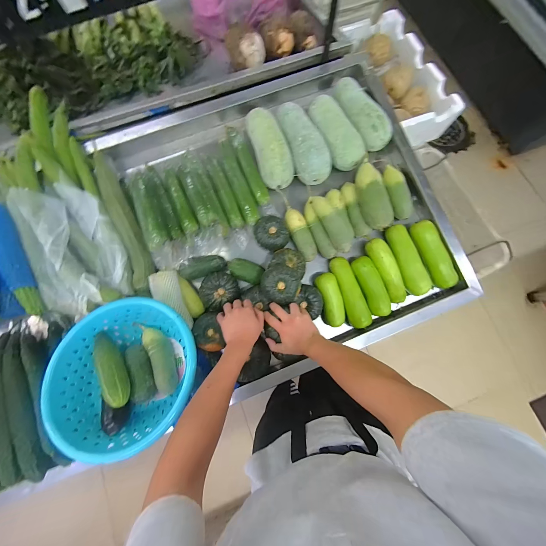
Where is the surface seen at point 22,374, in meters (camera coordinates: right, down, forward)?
(-0.620, 0.250, 0.591)

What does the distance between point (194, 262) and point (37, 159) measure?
1.606 ft

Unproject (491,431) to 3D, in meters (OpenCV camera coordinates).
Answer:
(0.211, 0.153, 0.231)

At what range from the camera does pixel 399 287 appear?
704mm

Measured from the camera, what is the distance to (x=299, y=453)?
0.46 metres

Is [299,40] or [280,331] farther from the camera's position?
[299,40]

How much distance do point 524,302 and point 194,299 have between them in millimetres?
2027

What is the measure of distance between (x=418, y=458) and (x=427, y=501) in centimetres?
3.2

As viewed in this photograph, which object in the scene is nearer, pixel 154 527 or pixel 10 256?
pixel 154 527

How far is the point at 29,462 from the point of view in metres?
0.53

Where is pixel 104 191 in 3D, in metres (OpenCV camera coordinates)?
(-0.473, -0.230, 0.673)

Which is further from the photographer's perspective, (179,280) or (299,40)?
(299,40)

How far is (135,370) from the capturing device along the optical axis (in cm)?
55.5

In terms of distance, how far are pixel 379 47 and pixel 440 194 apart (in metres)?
0.71

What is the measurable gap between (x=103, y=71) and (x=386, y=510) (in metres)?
1.27

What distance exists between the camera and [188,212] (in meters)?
0.69

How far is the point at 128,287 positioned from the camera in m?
0.65

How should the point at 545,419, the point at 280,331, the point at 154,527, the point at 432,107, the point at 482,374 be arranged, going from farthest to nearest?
the point at 482,374 > the point at 545,419 > the point at 432,107 > the point at 280,331 > the point at 154,527

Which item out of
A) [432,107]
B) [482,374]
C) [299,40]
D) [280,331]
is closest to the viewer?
[280,331]

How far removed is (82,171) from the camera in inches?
26.98

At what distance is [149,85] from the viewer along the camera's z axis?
2.812 ft

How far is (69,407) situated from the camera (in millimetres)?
516

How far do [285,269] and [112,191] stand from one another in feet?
1.75
